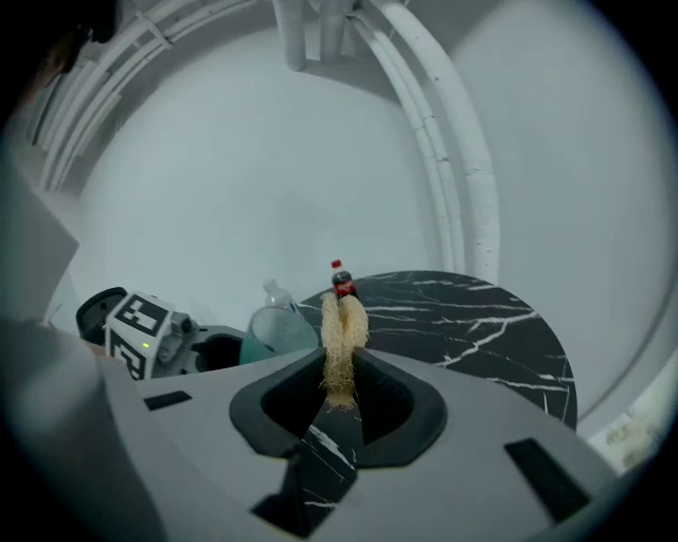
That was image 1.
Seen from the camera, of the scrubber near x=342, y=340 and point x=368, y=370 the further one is the scrubber near x=342, y=340.
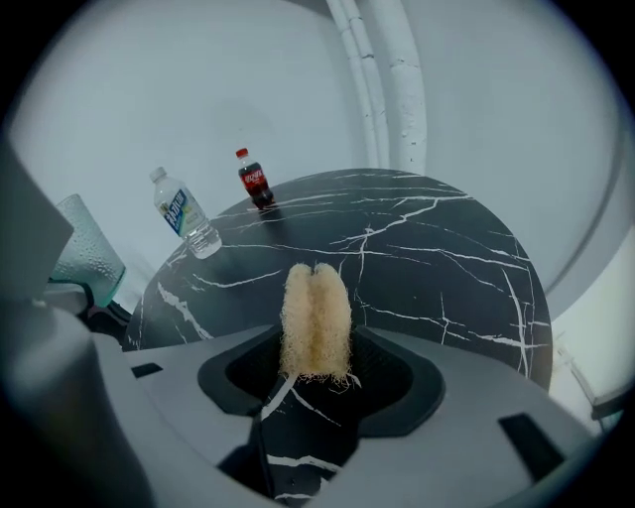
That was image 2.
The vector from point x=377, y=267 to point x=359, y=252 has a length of 1.2 inches.
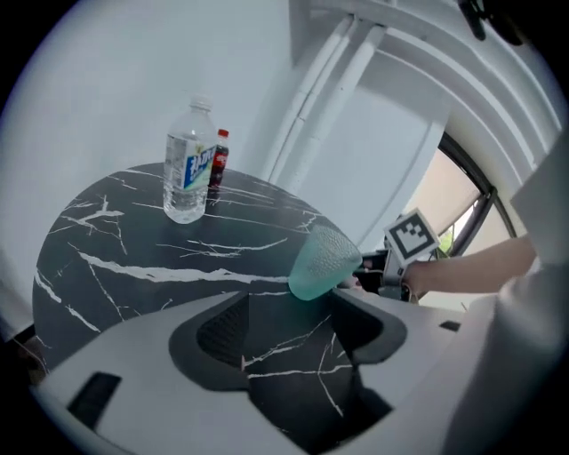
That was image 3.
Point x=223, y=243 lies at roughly 8.5 inches from the camera.
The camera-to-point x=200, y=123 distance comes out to 5.4 inches.
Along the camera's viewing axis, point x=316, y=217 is 21.4 inches out.
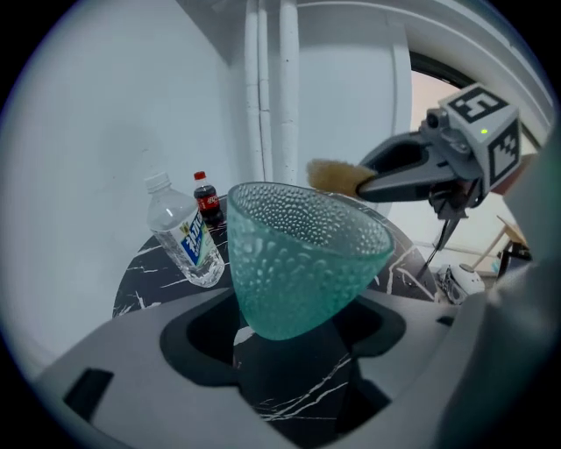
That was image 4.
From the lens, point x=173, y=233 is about 5.4 inches away.
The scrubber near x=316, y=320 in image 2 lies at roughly 3.9 inches from the camera.
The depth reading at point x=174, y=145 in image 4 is 18.8 inches.
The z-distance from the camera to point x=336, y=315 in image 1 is 4.8 inches.
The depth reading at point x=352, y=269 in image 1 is 33.9 inches.
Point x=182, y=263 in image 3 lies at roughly 5.9 inches from the camera.
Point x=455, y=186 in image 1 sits 16.8 inches from the camera.
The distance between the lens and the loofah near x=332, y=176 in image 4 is 4.8 inches.
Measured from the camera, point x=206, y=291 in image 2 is 7.6 inches away.
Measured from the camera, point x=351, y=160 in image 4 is 26.9 inches away.
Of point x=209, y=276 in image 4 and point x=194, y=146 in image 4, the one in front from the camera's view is point x=209, y=276 in image 4.
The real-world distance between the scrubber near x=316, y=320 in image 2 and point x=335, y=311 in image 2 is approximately 0.6 inches.
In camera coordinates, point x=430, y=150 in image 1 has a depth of 17.5 inches.
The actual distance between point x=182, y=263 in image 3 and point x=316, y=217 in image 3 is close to 18.9 inches.
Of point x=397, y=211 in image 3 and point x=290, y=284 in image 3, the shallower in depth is point x=290, y=284 in image 3.
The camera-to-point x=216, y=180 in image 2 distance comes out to 23.1 inches.
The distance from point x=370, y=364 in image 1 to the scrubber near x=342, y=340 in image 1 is 1.1 inches.
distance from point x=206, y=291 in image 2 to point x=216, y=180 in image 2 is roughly 25.4 inches
